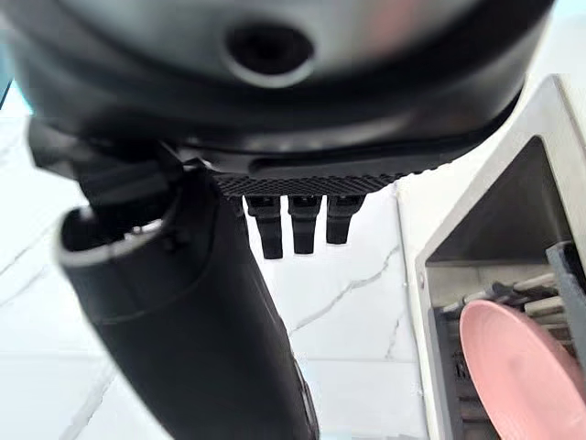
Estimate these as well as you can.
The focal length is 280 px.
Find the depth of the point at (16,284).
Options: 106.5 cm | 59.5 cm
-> 59.5 cm
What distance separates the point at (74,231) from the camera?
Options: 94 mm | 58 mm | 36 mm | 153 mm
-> 58 mm
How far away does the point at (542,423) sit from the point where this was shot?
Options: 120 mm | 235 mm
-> 235 mm
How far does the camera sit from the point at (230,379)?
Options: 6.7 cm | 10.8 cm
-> 6.7 cm
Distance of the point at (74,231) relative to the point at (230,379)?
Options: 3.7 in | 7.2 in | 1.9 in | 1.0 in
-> 1.9 in
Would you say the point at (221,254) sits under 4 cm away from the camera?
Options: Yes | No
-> No
